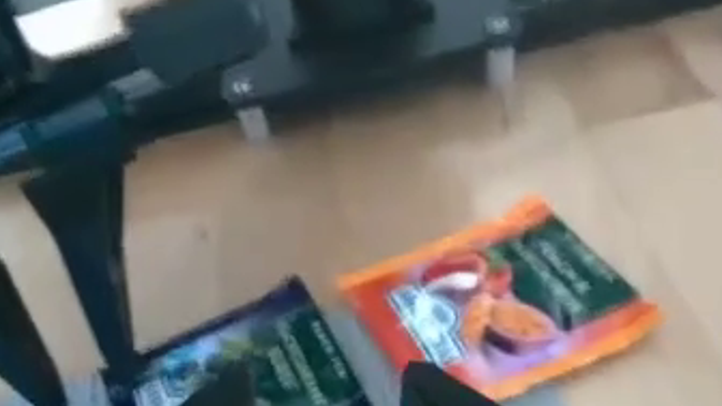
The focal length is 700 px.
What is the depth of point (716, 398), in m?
0.179
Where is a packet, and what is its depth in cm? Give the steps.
Pixel: (501, 303)
Edge pixels: (387, 354), (602, 262)
Span in pixels = √((602 − 387)² + (354 − 262)²) = 234 px
True span ≈ 7.2 cm
Distance from the camera = focal length × true span / span in pixels = 700 × 7.2 / 234 = 21.5 cm
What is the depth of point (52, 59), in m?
0.186
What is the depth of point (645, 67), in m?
0.271
